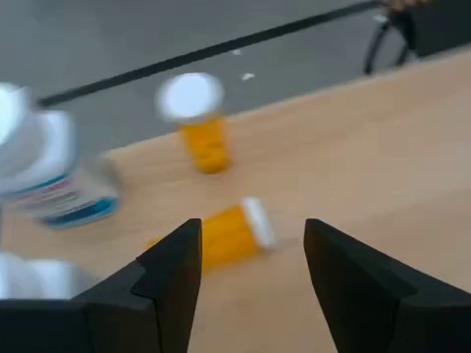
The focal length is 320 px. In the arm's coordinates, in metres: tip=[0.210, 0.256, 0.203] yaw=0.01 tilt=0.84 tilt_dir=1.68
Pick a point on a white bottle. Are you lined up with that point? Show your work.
White bottle: at (3, 141)
Going straight down, the gripper lands at: (255, 272)
Error right in the image ≈ -0.095 m
Error up in the image ≈ 0.035 m
Image right, in the arm's axes = (cos(yaw), sin(yaw)) = (cos(0.01), sin(0.01)) = (1.000, 0.010)
Image up, in the arm's axes = (-sin(yaw), cos(yaw)) = (-0.010, 1.000)
Move = error right × image right + error up × image up = -0.095 × (1.000, 0.010) + 0.035 × (-0.010, 1.000) = (-0.095, 0.034) m
Target = tip + move = (0.210, 0.256) + (-0.095, 0.034) = (0.115, 0.290) m
Distance to move = √((-0.095)² + 0.034²) = 0.101 m
Lined up (within 0.02 m)? 0.101 ≥ 0.02, so no
